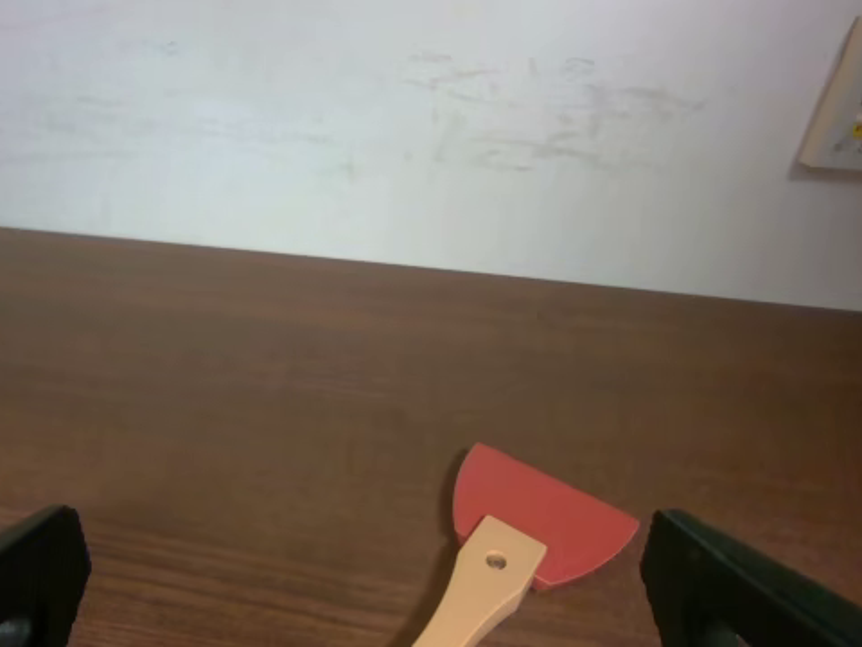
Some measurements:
If the goal is to move the gripper toward the red scraper, is the correct sideways direction left or right?
1: right
2: left
Answer: 1
Is the tan wooden handle situated within 12 cm of the tips of the gripper's fingers, straight-line?
1: Yes
2: No
Answer: 2
